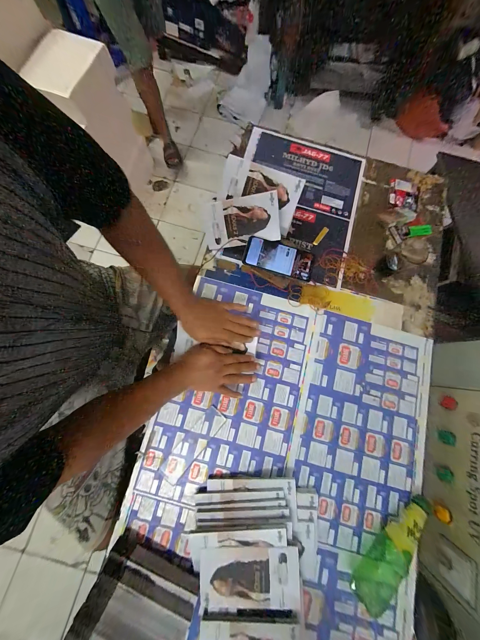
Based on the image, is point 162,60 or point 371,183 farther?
point 162,60

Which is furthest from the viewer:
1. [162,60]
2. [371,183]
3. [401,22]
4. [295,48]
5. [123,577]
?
[162,60]

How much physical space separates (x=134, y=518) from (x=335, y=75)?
247.3 centimetres

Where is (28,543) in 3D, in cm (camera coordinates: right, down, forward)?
(-97.8, 103.4, 100.0)

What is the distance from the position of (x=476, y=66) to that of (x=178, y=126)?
73.12 inches

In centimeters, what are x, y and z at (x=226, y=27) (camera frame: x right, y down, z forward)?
(-8.8, -188.0, 139.1)

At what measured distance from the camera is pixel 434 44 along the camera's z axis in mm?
1265

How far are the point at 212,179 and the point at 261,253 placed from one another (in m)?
1.314

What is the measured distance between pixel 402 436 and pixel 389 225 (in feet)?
1.703

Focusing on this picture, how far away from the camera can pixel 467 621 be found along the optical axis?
0.382 metres

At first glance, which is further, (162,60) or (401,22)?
(162,60)

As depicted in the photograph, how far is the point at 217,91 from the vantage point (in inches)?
61.26

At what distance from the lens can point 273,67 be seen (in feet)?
4.907

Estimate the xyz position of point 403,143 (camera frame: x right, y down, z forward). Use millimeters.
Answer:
(1199, -1292, 1587)

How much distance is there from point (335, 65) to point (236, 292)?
204.2 centimetres

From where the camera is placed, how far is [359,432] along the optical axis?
48.1 centimetres

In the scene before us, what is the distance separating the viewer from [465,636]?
376 mm

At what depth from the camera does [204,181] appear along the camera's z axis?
148.9cm

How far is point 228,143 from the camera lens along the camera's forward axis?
1518mm

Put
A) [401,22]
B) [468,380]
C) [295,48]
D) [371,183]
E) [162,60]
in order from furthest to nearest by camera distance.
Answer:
1. [162,60]
2. [295,48]
3. [401,22]
4. [371,183]
5. [468,380]

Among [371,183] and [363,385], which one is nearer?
[363,385]

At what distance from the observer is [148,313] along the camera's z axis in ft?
1.698

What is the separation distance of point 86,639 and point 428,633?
60.6 cm
